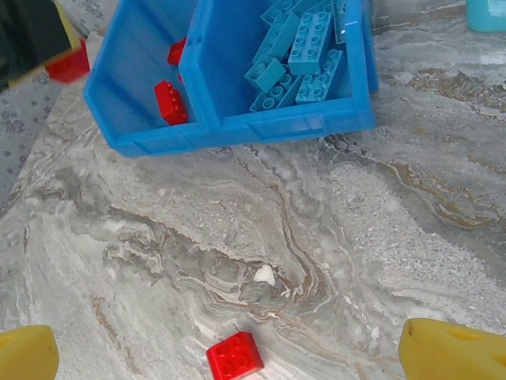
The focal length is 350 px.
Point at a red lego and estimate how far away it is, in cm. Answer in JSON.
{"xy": [234, 358], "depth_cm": 29.5}
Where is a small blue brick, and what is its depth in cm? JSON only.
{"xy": [314, 38], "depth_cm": 35.4}
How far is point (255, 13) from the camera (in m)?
0.423
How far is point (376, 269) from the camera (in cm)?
28.5
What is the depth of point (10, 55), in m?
0.220
